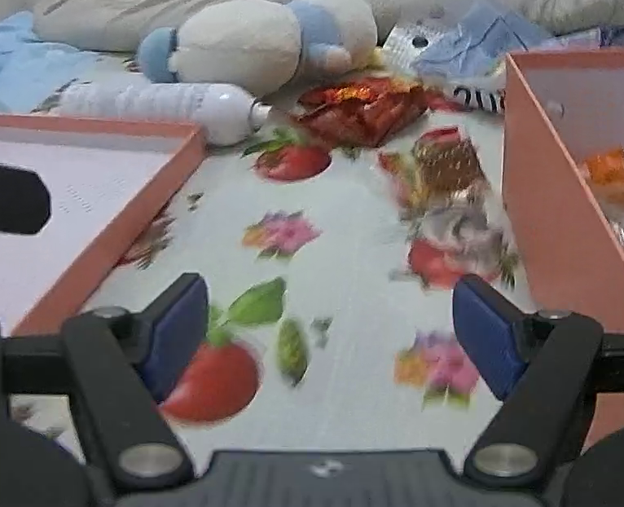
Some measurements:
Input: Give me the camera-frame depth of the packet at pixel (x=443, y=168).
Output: 49.4 centimeters.
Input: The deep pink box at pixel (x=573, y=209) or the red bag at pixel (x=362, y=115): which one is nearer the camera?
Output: The deep pink box.
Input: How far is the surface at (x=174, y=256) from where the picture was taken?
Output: 44.9 centimeters.
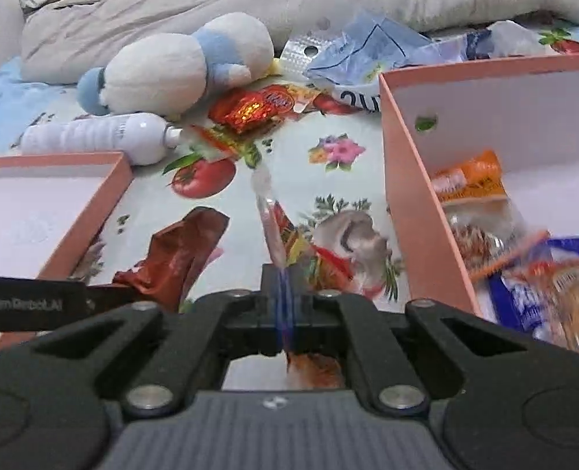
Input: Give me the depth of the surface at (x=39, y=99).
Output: 68.1 centimeters.
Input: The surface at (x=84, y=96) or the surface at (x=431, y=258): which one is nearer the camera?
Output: The surface at (x=431, y=258).
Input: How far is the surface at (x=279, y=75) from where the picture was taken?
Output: 56.0 centimeters.
